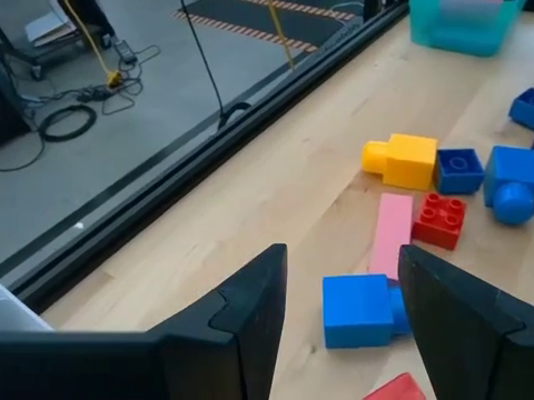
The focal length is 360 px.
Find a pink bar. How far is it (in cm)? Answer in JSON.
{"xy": [393, 229], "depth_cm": 25.3}
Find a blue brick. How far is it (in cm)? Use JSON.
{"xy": [356, 309], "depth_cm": 19.7}
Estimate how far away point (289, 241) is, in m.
0.270
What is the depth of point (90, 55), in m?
2.509
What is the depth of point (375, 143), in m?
0.299
